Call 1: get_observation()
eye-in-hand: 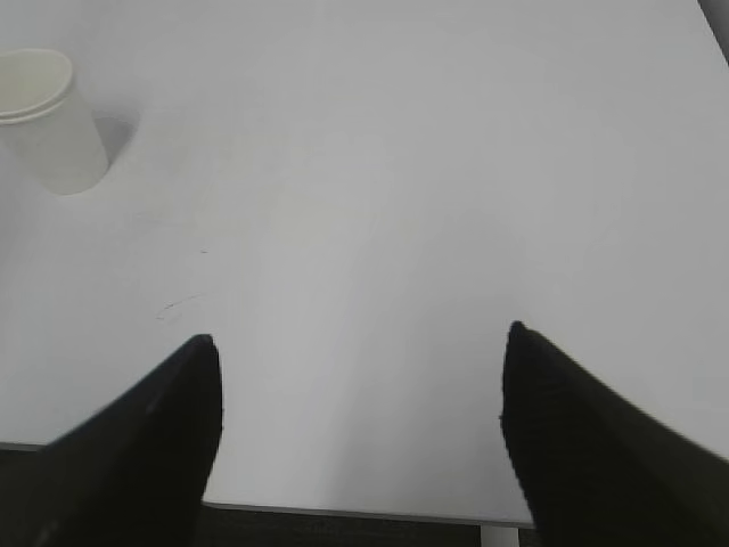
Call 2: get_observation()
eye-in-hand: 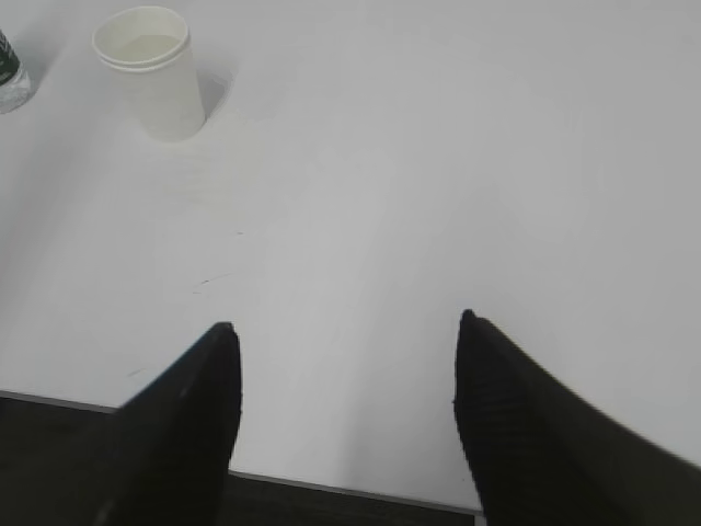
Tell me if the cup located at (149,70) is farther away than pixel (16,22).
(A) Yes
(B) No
(B) No
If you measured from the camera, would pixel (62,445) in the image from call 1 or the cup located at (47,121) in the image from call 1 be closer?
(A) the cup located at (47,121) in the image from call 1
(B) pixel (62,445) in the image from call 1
(B) pixel (62,445) in the image from call 1
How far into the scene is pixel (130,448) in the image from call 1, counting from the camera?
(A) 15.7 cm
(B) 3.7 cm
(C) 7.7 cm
(C) 7.7 cm
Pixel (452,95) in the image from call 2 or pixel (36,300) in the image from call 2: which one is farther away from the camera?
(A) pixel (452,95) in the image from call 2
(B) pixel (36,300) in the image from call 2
(A) pixel (452,95) in the image from call 2
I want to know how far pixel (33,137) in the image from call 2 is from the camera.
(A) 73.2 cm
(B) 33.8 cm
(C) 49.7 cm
(C) 49.7 cm
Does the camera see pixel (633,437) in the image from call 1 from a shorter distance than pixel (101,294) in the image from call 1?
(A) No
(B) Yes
(B) Yes
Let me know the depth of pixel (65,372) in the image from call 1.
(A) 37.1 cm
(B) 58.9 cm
(A) 37.1 cm
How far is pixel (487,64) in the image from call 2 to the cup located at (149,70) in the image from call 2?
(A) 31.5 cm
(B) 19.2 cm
(A) 31.5 cm
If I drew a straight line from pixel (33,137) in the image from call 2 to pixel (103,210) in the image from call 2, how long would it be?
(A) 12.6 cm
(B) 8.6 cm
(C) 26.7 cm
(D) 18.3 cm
(A) 12.6 cm
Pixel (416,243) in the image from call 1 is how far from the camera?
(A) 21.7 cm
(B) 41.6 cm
(B) 41.6 cm
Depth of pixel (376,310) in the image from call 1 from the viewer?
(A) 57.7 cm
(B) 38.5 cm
(B) 38.5 cm
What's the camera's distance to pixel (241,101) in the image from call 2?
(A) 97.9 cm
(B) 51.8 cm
(B) 51.8 cm
